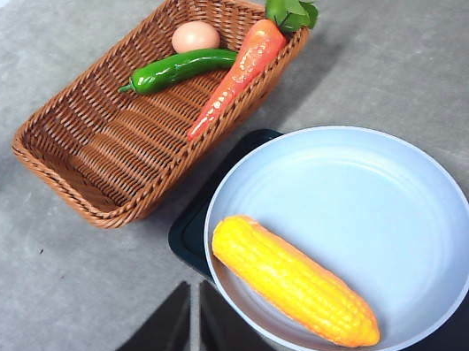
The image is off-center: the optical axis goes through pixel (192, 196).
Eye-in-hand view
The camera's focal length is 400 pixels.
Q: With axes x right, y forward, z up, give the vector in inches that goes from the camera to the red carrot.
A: (2.6, 15.1, 5.8)
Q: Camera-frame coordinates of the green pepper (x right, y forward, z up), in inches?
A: (-2.0, 17.8, 5.3)
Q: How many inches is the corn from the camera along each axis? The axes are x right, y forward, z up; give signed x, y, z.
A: (2.7, 11.0, -2.3)
